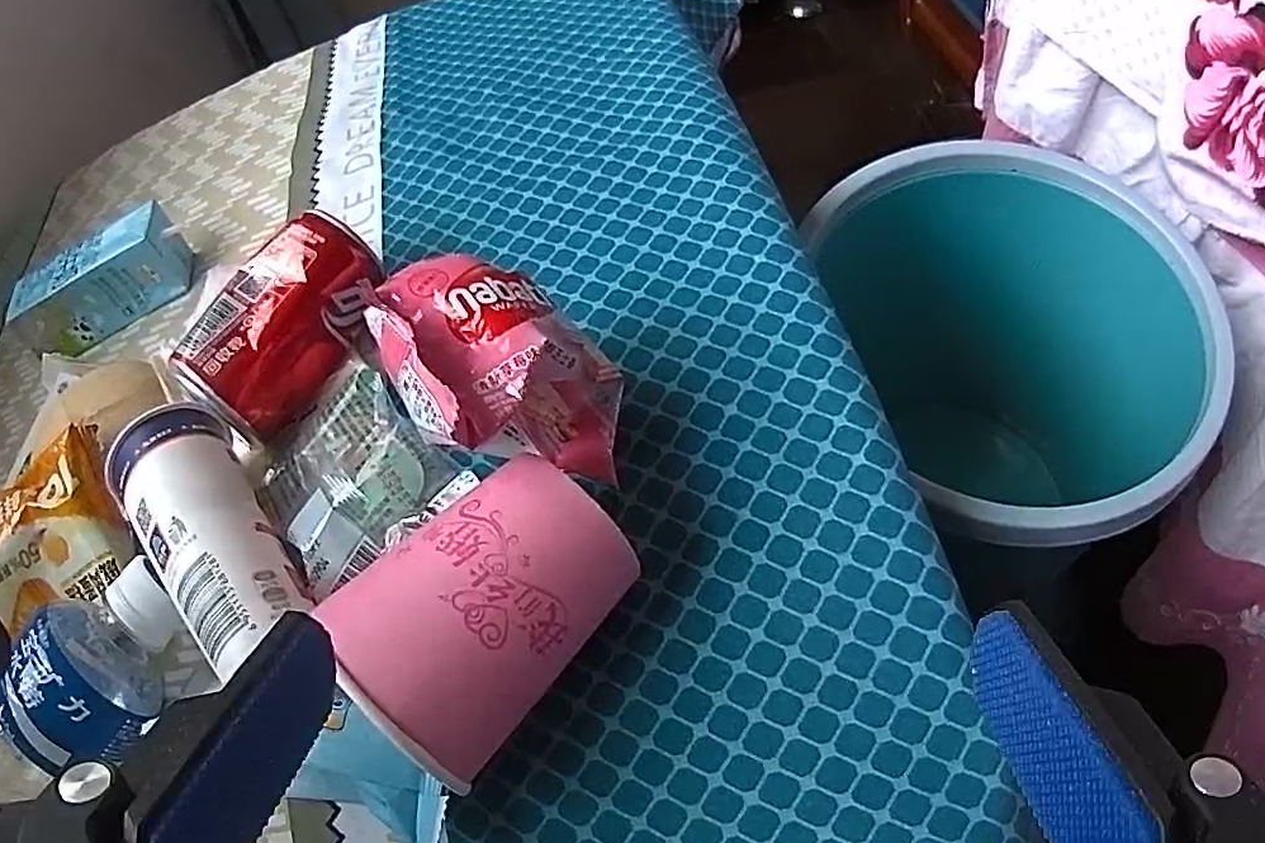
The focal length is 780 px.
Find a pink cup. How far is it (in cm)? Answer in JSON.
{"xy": [464, 624], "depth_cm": 19.3}
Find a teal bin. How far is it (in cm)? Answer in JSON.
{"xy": [1034, 327], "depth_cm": 48.2}
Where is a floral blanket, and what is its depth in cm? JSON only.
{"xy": [1197, 29], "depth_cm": 33.5}
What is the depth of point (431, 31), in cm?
49.8
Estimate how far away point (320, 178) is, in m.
0.42
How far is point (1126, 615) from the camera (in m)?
0.50
